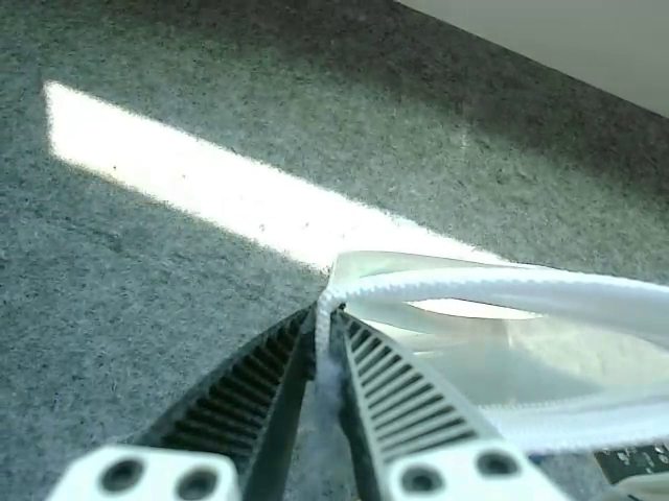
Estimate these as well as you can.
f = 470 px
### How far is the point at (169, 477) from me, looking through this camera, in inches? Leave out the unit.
2.8

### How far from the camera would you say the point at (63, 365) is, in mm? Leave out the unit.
242

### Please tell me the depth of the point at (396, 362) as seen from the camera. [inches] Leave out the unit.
4.3

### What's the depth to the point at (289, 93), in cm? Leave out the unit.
33.9

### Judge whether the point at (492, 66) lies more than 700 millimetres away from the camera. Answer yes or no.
no

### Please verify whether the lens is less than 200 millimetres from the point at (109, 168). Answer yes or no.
no

